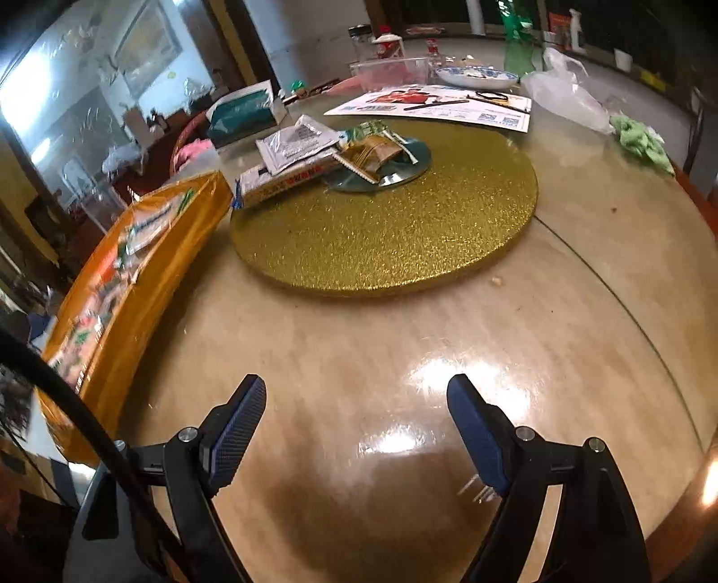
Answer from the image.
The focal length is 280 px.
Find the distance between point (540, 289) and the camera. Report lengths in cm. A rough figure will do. 16 cm.
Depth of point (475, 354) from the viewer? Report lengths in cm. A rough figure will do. 15 cm.
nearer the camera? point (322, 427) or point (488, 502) Point (488, 502).
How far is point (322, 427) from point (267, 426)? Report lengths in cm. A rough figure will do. 4 cm.
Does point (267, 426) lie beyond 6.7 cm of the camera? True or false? True.
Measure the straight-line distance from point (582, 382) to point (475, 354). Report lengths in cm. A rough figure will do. 8 cm.
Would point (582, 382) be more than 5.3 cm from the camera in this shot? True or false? True.
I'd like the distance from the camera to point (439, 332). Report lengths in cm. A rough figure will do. 17 cm.
